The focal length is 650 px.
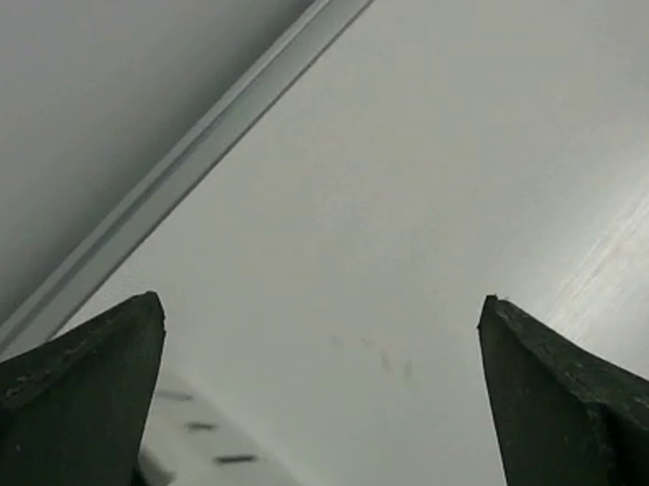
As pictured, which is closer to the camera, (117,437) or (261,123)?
(117,437)

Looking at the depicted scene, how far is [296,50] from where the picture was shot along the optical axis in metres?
0.579

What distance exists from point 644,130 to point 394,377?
266mm

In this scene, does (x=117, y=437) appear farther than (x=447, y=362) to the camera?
No

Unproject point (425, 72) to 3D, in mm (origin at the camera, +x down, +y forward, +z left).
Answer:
(-142, 533, -84)

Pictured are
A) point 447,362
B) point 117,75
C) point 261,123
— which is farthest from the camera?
point 261,123

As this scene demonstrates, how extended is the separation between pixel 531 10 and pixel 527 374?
0.491m

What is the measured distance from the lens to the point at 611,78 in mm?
499

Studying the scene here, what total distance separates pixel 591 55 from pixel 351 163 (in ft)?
0.693

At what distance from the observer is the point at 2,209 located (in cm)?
50.5

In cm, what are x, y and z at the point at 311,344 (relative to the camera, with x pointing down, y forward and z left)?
(7.6, 49.0, 1.0)

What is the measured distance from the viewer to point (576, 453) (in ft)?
0.284

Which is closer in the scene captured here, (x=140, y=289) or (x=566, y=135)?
(x=566, y=135)

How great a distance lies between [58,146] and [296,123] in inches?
7.35

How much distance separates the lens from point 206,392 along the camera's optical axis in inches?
19.53

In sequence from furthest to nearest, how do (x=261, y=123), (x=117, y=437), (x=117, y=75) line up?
(x=261, y=123)
(x=117, y=75)
(x=117, y=437)

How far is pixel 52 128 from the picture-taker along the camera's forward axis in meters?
0.490

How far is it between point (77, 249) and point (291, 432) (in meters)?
0.251

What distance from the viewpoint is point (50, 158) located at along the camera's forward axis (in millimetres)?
506

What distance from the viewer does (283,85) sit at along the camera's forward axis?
1.858 ft

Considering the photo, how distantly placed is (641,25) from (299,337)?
14.47 inches

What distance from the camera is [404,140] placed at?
52.0 cm

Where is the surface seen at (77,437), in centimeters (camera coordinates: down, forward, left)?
(3.1, 10.7, 4.0)
